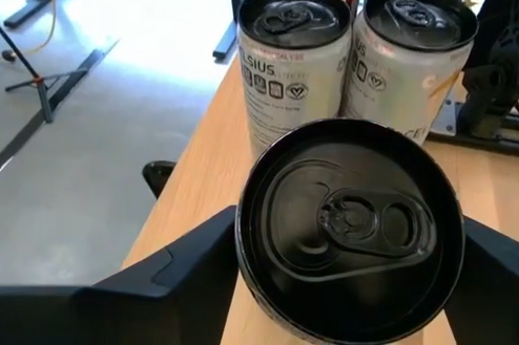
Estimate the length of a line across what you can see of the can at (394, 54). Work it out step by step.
Real size ~ 5.2 cm
Opposite edges: (354, 40), (456, 77)
Apparent size = sqrt((456 - 354)**2 + (77 - 40)**2) = 109 px
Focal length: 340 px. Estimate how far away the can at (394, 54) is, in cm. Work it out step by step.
Distance = focal length * real size / apparent size = 340 * 5.2 / 109 = 16.2 cm
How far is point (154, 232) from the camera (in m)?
0.26
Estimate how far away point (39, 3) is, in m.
2.20
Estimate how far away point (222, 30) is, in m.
2.12
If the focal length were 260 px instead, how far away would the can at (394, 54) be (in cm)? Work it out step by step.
Distance = focal length * real size / apparent size = 260 * 5.2 / 109 = 12.4 cm
